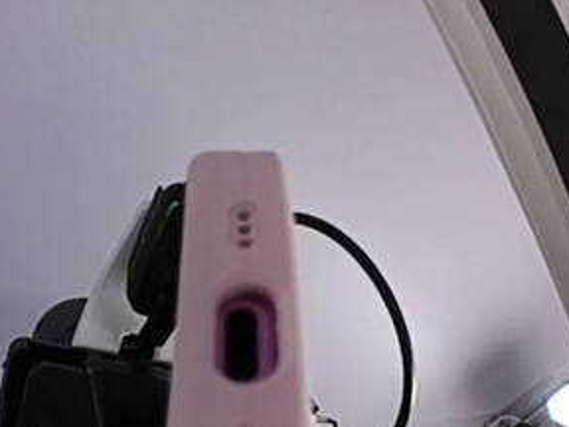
Of the spot at pixel (x=366, y=89) and the spot at pixel (x=526, y=161), the one farther from the camera is the spot at pixel (x=526, y=161).
From the camera's viewpoint, the farther of the spot at pixel (x=4, y=422) and the spot at pixel (x=400, y=125) is the spot at pixel (x=400, y=125).
The spot at pixel (x=382, y=107) sits 36.3 inches from the camera.
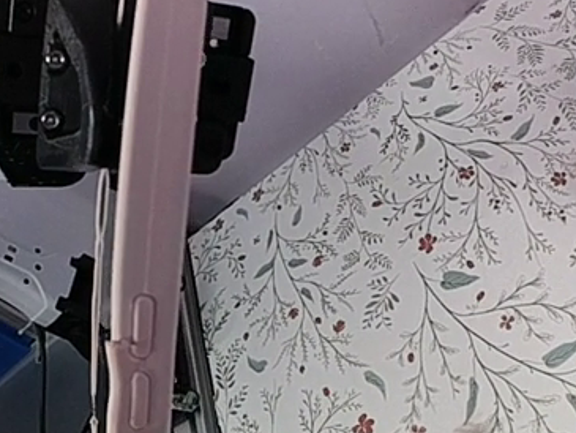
Of the spot at pixel (x=280, y=40) and the spot at pixel (x=428, y=301), the one farther from the camera is the spot at pixel (x=280, y=40).
From the camera's viewpoint, the farther of the spot at pixel (x=153, y=105) and the spot at pixel (x=224, y=117) is the spot at pixel (x=224, y=117).
The spot at pixel (x=450, y=334) sits 15.5 inches from the camera.
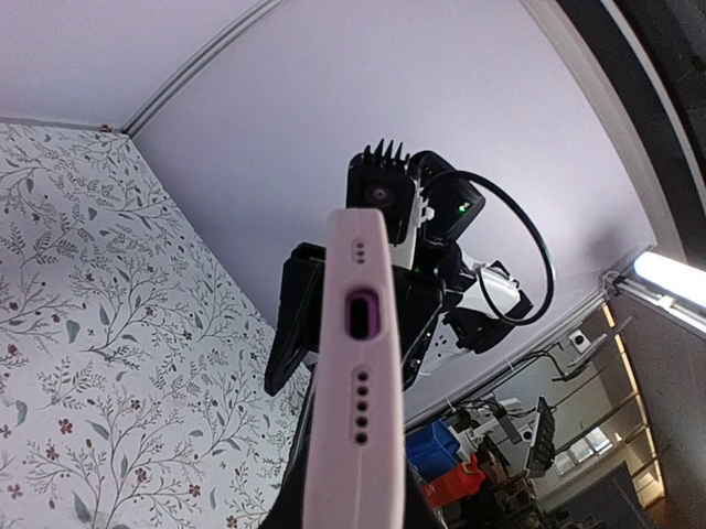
Of the spot at pixel (x=560, y=451) and the spot at pixel (x=188, y=470), the one farther from the camera is the spot at pixel (x=560, y=451).
From the camera's viewpoint, the farther of the spot at pixel (x=206, y=200) and the spot at pixel (x=130, y=297) is the spot at pixel (x=206, y=200).
The spot at pixel (x=152, y=316) sits 19.6 inches from the camera.
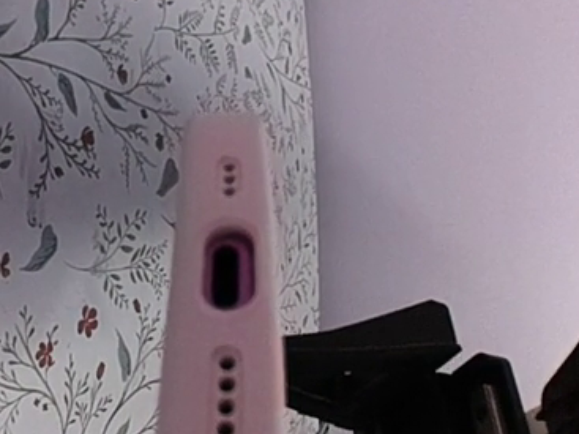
Of the spot at pixel (x=472, y=166) and the spot at pixel (x=335, y=411), the one farther from the camera is the spot at pixel (x=472, y=166).
From the camera's viewpoint, the farther of the spot at pixel (x=115, y=359) and the spot at pixel (x=155, y=352) is the spot at pixel (x=155, y=352).
The spot at pixel (x=38, y=204) sits 8.7 inches from the camera.
